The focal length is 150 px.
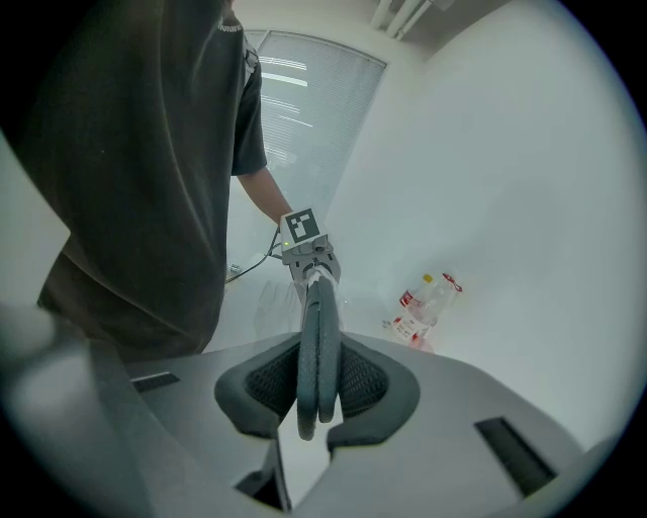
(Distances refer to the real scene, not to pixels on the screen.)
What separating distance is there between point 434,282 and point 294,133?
142.6 cm

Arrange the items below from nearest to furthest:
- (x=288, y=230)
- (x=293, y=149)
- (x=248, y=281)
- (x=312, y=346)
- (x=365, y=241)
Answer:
(x=312, y=346)
(x=288, y=230)
(x=248, y=281)
(x=365, y=241)
(x=293, y=149)

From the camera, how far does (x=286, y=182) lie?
1.261m

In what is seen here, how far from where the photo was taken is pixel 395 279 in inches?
23.70

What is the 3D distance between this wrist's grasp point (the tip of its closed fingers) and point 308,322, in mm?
18

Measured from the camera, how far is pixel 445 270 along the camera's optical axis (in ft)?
1.273

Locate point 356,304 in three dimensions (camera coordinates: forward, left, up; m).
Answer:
(0.610, -0.140, -0.196)

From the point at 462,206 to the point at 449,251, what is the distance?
0.149 metres

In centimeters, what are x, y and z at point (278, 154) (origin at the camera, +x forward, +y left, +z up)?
(115.5, 38.1, 88.7)

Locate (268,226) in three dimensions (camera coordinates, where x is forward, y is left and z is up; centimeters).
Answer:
(138.8, 51.3, 29.0)

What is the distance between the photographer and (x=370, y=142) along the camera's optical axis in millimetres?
1071

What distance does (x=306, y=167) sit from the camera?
1.203 meters

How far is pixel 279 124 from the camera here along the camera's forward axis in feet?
3.413

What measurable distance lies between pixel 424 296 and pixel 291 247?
0.426 m

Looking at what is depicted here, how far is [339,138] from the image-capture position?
1.085 metres

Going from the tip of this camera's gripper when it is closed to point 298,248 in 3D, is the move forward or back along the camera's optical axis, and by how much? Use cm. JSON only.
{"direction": "forward", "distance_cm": 17.5}

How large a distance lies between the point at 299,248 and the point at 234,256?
5.089 feet

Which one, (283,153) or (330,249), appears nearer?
(330,249)

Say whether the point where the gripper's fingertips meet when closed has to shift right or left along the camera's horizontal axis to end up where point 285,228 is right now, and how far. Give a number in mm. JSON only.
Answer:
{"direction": "left", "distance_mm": 59}

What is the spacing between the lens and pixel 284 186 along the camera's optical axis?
4.188 feet

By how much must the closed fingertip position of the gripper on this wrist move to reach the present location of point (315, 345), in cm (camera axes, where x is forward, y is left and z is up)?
(-2.7, -0.3, 0.3)

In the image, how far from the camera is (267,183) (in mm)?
324

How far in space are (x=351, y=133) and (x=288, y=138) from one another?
528mm

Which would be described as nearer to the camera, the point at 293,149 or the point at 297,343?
the point at 297,343

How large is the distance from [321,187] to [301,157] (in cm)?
31.6

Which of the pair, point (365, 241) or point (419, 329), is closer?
point (419, 329)

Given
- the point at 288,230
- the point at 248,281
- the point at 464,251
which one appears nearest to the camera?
the point at 288,230
